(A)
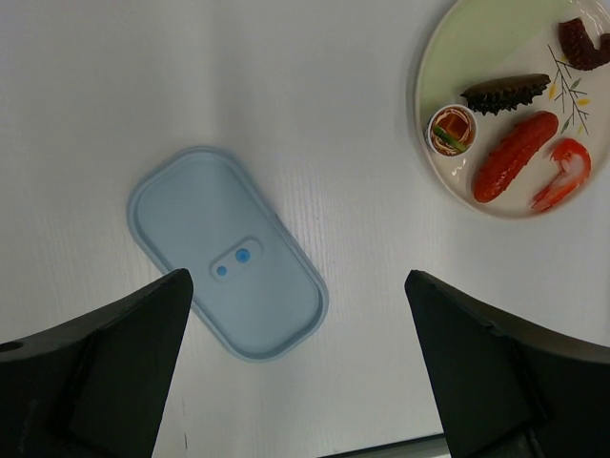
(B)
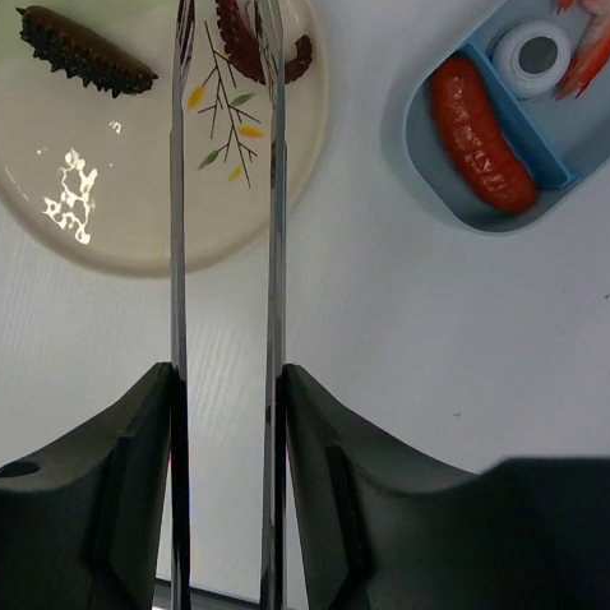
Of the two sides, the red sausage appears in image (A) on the right.
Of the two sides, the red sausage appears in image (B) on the right.
